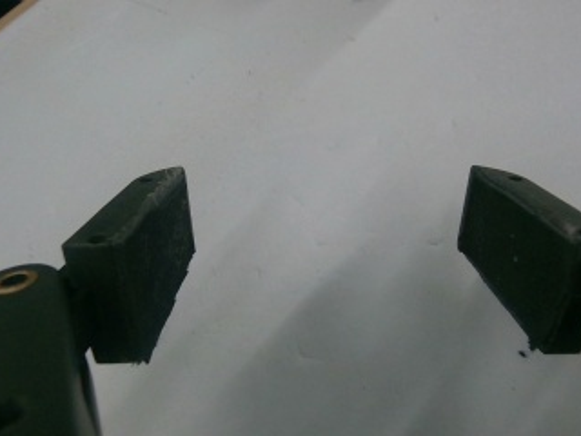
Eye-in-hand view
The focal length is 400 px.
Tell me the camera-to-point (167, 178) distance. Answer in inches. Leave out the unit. 4.0
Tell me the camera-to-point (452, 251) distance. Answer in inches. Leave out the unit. 4.5
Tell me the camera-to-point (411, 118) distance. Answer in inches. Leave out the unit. 5.7
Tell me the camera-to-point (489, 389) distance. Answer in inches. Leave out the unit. 3.7
